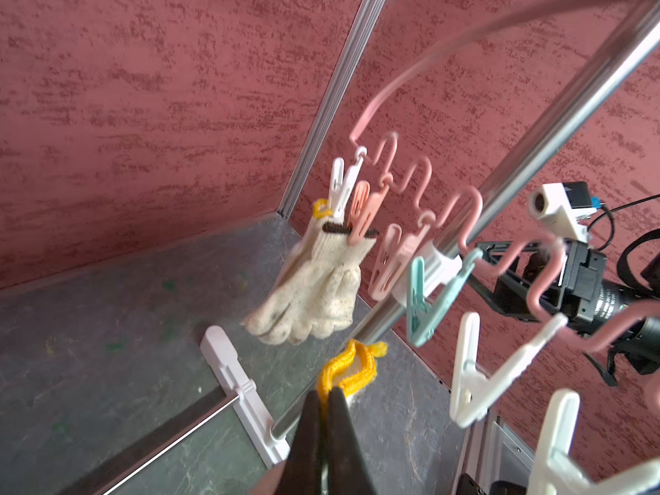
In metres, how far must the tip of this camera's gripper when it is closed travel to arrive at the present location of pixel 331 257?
0.197

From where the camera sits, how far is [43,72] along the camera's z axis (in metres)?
0.302

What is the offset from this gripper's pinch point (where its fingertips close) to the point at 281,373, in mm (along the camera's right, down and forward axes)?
(-91, 176, 437)

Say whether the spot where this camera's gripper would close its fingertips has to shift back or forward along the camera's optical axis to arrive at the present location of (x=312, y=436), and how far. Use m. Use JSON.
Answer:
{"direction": "back", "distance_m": 0.023}

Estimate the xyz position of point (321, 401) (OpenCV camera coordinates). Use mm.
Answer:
(-3, 45, 88)

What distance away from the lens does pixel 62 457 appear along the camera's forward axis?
0.331 meters

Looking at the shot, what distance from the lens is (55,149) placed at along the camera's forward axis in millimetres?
356

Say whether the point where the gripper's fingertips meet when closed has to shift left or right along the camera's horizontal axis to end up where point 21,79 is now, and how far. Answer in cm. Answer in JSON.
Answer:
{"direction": "left", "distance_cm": 33.6}

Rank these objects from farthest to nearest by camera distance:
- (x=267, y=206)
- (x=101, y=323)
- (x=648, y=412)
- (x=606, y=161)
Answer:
1. (x=267, y=206)
2. (x=648, y=412)
3. (x=606, y=161)
4. (x=101, y=323)

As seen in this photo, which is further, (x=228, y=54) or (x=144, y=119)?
(x=228, y=54)

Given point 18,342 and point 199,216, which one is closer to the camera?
point 18,342

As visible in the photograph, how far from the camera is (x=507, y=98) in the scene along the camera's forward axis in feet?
1.768

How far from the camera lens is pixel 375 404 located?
0.581 meters

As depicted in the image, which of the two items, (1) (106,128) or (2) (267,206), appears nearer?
(1) (106,128)

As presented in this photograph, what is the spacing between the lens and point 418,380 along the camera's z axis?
68.2 cm

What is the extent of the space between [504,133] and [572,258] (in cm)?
39.7

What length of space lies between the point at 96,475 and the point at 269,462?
21.4 cm

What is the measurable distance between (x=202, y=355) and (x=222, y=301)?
0.116 m

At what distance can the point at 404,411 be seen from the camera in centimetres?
60.4

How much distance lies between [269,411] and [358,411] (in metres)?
0.184

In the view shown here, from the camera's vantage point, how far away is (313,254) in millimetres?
285

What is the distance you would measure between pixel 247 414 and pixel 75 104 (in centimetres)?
46.3

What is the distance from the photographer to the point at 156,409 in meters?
0.405

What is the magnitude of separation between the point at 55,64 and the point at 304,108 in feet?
1.543

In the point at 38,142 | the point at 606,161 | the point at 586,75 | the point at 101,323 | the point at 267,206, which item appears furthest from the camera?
the point at 267,206

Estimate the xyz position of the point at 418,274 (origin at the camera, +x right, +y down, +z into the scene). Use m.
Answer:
(0.063, 0.018, 0.203)

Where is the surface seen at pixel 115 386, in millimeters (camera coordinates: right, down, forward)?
(-315, 190, 400)
